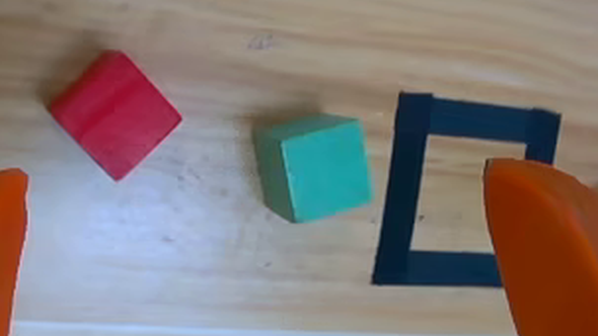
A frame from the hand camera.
A grasp on the green cube at pixel x=312, y=159 requires a jaw opening of about 0.049 m.
The real width of the smooth small red cube at pixel x=115, y=113 is roughly 0.042 m.
The image puts the green cube at pixel x=312, y=159 at a depth of 0.350 m.
